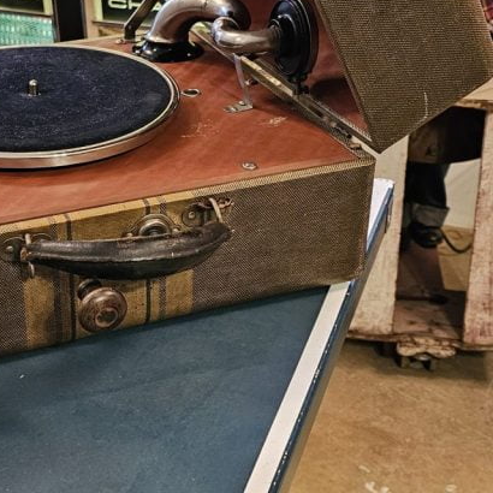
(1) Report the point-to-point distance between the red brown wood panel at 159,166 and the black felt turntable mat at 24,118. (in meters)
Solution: approx. 0.119 m
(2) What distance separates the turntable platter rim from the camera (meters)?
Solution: approx. 0.976 m
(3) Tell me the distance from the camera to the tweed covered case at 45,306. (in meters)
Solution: approx. 0.961 m
